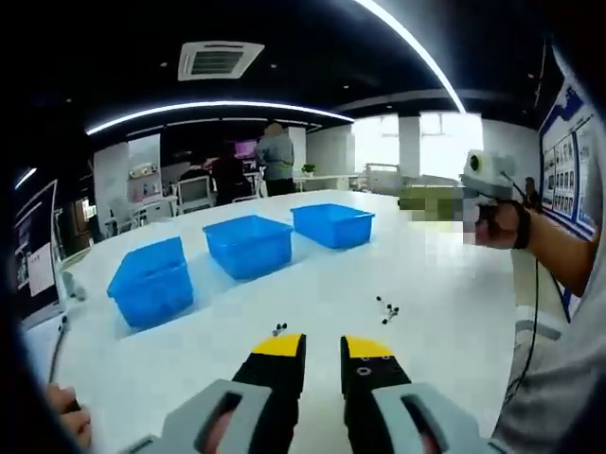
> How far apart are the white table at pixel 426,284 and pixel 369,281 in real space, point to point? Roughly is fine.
It's about 8 cm.
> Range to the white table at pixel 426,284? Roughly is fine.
That's 24 cm.
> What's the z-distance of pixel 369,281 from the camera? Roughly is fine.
Maybe 26 cm.
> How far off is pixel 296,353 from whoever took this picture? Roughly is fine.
About 8 cm from the camera.
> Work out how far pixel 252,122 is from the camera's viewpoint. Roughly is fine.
It's 425 cm away.
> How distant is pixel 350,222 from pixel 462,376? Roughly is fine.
Looks like 31 cm.
